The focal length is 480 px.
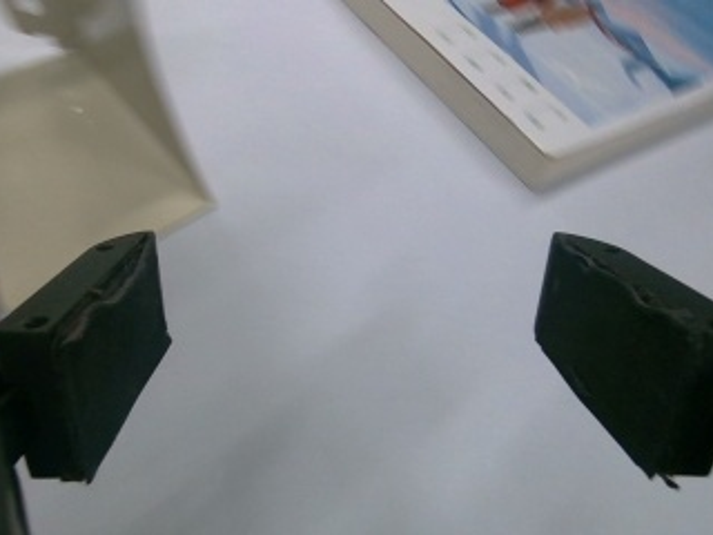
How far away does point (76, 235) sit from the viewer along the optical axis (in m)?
0.179

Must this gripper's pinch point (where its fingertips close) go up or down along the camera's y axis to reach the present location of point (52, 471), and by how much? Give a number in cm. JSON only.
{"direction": "down", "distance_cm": 2.4}

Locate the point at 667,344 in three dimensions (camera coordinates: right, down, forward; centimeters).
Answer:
(4.5, 1.1, 7.4)

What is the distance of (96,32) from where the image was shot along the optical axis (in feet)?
0.665

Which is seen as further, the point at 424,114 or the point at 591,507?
the point at 424,114

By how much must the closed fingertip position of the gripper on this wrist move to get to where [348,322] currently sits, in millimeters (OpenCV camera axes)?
(-5, 13, 60)

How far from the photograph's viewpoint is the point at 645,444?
0.258ft

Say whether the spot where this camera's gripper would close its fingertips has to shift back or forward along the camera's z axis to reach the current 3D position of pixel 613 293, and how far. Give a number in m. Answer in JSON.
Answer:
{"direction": "back", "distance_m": 0.028}

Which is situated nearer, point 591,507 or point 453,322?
point 591,507

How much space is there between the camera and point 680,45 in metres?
0.263

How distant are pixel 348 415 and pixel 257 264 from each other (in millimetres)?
66

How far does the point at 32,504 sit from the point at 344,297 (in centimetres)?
11.5

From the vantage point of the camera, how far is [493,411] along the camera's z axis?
16.2 centimetres

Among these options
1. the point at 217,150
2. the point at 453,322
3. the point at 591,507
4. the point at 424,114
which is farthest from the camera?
the point at 424,114

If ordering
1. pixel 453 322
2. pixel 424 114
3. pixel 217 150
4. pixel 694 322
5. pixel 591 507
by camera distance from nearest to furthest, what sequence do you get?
pixel 694 322, pixel 591 507, pixel 453 322, pixel 217 150, pixel 424 114

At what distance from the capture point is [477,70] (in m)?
0.231

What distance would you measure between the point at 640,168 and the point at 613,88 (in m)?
0.040

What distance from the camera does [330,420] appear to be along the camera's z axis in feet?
0.502

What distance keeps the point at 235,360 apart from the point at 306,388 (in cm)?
2.6

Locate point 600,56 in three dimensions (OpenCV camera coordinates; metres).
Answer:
(0.122, -0.106, 0.250)

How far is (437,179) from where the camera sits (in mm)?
216

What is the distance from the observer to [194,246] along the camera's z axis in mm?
182

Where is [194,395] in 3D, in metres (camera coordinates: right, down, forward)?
(-0.052, 0.041, 0.152)

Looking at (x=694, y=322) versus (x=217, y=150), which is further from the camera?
(x=217, y=150)

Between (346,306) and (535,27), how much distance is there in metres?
0.189

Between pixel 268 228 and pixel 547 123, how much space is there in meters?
0.130

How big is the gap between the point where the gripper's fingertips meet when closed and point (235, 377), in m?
0.067
